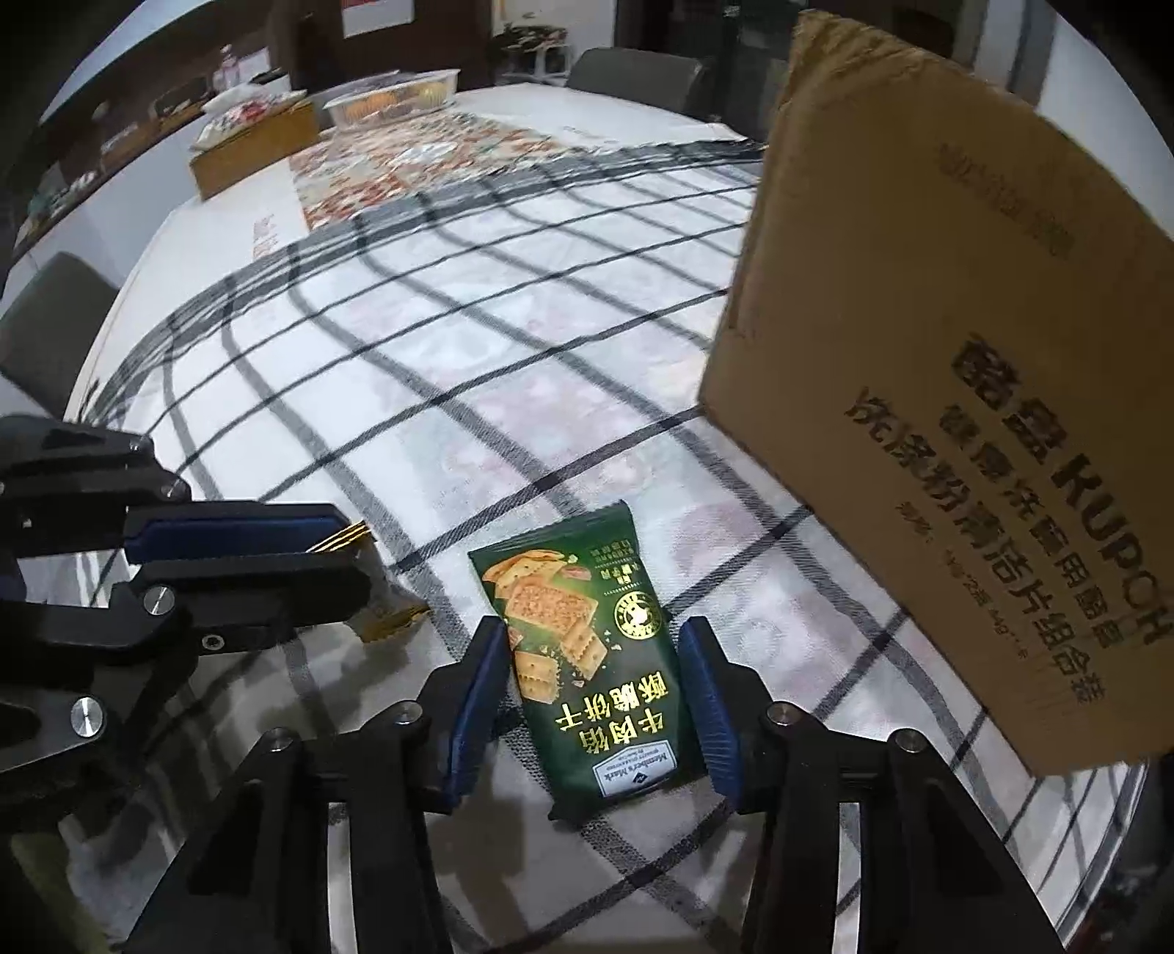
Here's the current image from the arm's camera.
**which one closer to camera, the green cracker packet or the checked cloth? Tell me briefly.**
The green cracker packet is the nearer one.

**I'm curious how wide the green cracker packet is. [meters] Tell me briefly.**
It's about 0.043 m across.

